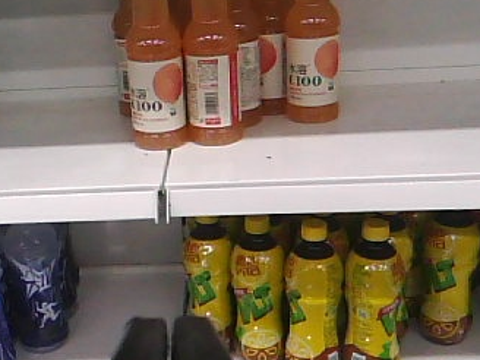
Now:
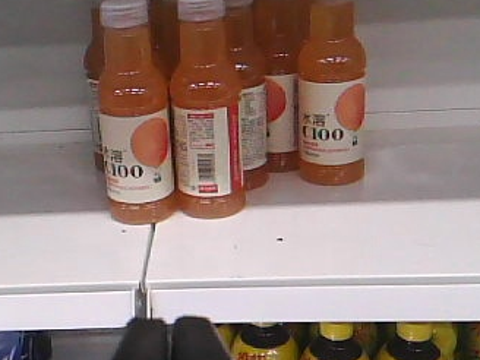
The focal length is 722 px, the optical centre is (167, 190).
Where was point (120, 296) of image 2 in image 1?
[144, 195]
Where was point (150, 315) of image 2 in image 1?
[168, 216]
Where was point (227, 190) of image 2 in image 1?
[228, 123]
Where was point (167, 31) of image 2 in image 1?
[180, 2]
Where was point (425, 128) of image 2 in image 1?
[393, 83]
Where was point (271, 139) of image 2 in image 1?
[264, 87]
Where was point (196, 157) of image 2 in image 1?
[204, 95]
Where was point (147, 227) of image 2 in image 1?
[164, 152]
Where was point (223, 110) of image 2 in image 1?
[225, 57]
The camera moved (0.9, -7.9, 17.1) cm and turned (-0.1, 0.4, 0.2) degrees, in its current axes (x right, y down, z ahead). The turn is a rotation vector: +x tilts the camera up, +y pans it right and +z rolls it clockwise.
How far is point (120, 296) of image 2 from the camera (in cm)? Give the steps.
Match in image 1: (144, 195)
Lens distortion: small
With the camera's turn undone = (144, 195) rotated by (0.1, -0.4, -0.2) degrees = (139, 194)
Disparity in y = 194 - 296 = -102 px
Pixels from centre = 194 - 190 = 4 px
Depth = (focal length * move down - pixels from centre * move ahead) / disparity = (722 * (-7.9) - 4 * 17.1) / (-102) = (-5703.8 - 68.4) / (-102) = -5772.2 / (-102) = 56.6 cm
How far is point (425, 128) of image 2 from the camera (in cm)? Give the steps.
Match in image 1: (393, 83)
Lens distortion: small
With the camera's turn undone = (393, 83) rotated by (0.1, -0.4, -0.2) degrees = (387, 81)
Disparity in y = 81 - 128 = -47 px
Pixels from centre = 81 - 190 = -109 px
Depth = (focal length * move down - pixels from centre * move ahead) / disparity = (722 * (-7.9) - (-109) * 17.1) / (-47) = (-5703.8 - (-1863.9)) / (-47) = -3839.9 / (-47) = 81.7 cm
